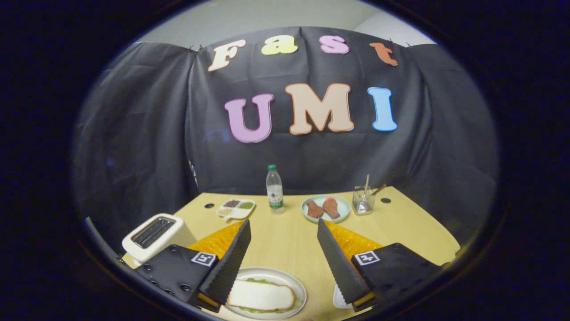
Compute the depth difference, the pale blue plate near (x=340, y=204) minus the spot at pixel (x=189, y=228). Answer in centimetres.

16.8 cm

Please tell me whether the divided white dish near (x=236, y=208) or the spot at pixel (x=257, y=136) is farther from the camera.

the spot at pixel (x=257, y=136)

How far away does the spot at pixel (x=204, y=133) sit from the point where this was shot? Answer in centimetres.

83.0 cm

